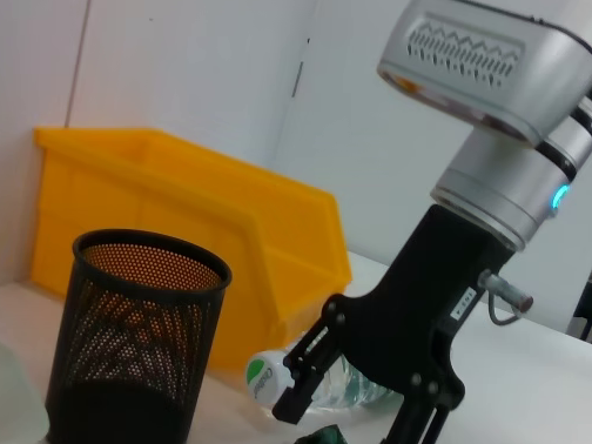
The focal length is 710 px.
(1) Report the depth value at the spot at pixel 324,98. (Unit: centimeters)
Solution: 87.9
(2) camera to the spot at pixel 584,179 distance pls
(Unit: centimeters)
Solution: 79.3
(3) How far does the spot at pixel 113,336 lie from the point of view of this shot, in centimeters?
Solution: 34.7
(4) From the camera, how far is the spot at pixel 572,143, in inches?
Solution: 14.4
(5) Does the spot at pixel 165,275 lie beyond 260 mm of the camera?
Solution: Yes
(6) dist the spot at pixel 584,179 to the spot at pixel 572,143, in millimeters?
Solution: 462
